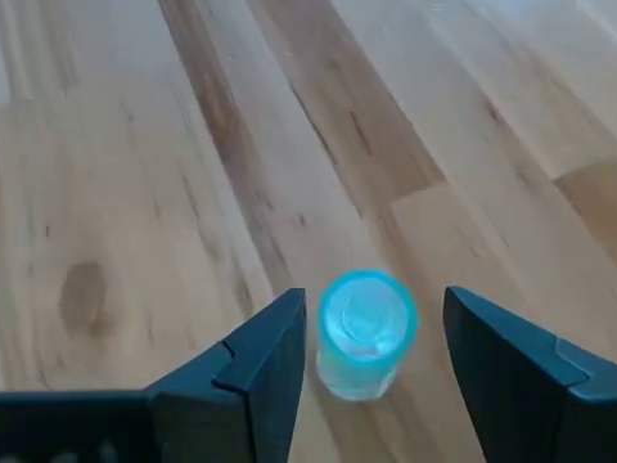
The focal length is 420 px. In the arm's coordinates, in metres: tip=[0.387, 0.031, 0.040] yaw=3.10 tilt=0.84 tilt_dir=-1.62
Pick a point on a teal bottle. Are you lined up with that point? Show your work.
Teal bottle: pixel (365, 331)
Spot straight below the gripper: (382, 302)
Error right in the picture ≈ -0.006 m
Error up in the picture ≈ -0.010 m
Picture right, in the arm's axes = (cos(yaw), sin(yaw)) = (cos(3.10), sin(3.10)) = (-0.999, 0.042)
Picture up, in the arm's axes = (-sin(yaw), cos(yaw)) = (-0.042, -0.999)
Move = error right * picture right + error up * picture up = -0.006 * (-0.999, 0.042) + (-0.010) * (-0.042, -0.999) = (0.006, 0.010) m
New position = tip + move = (0.387, 0.031) + (0.006, 0.010) = (0.393, 0.041) m
Distance to move = sqrt(0.006^2 + 0.010^2) = 0.012 m
Lined up (within 0.02 m)? 0.012 < 0.02, so yes
